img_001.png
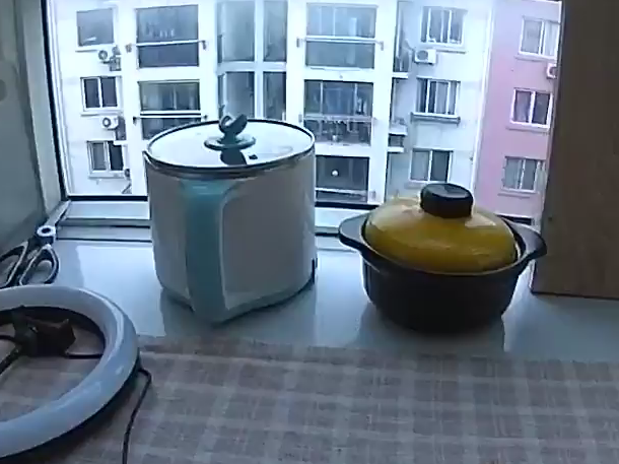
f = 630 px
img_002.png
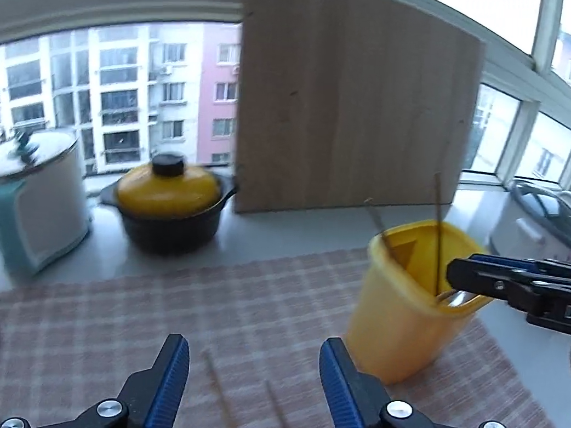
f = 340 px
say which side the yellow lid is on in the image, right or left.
left
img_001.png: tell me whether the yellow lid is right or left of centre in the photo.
right
